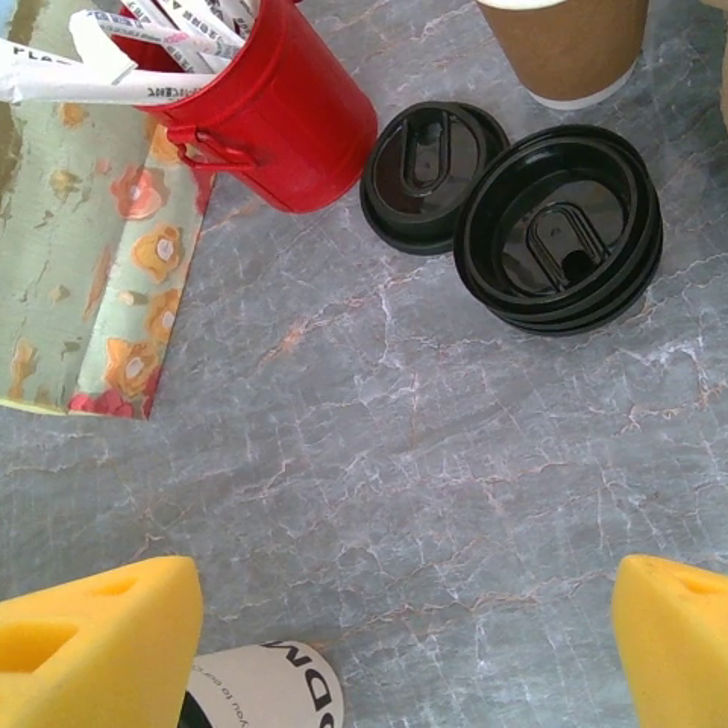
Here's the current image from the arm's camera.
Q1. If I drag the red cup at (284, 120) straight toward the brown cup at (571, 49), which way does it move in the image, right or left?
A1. right

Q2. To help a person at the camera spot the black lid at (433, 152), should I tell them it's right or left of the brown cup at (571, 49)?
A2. left

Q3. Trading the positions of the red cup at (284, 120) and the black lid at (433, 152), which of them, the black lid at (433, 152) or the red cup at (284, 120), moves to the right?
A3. the red cup

